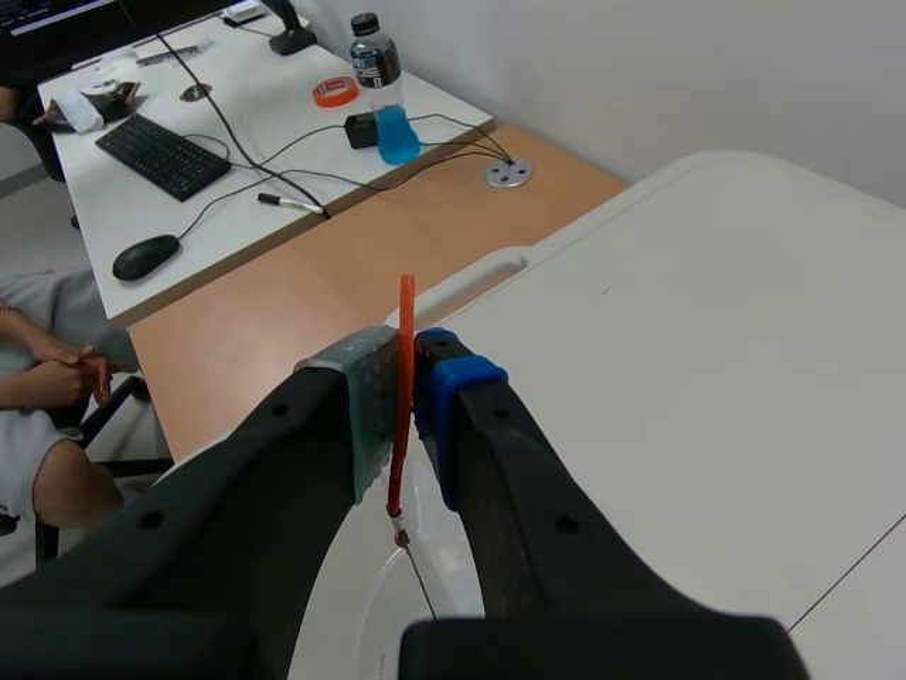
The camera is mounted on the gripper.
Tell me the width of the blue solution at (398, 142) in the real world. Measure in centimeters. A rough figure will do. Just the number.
6
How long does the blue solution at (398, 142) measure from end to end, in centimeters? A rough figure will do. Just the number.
9
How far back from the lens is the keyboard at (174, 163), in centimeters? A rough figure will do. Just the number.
101
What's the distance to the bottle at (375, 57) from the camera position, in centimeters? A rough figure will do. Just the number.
79
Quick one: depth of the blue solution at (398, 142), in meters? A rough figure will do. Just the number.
0.90
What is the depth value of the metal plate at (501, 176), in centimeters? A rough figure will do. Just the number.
86
